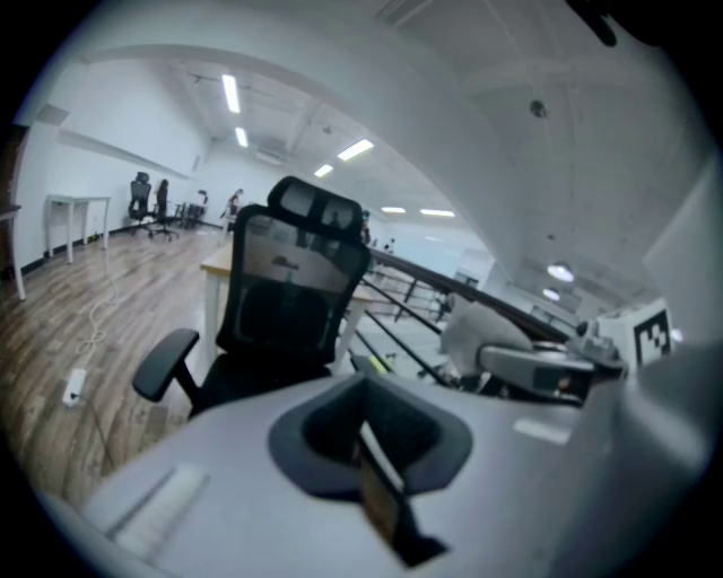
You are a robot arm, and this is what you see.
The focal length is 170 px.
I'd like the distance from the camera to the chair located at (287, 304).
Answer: The camera is 0.58 m from the chair located at (287, 304).
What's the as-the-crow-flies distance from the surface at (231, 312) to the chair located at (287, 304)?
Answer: Around 0.20 m, point to point.
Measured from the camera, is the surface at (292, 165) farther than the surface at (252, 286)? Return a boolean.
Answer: true
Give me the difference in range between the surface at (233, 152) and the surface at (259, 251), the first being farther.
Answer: That's about 3.16 m.
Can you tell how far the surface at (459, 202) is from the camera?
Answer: 2.13 m.
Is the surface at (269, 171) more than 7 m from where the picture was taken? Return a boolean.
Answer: false
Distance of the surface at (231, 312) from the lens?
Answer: I'd say 0.49 m.
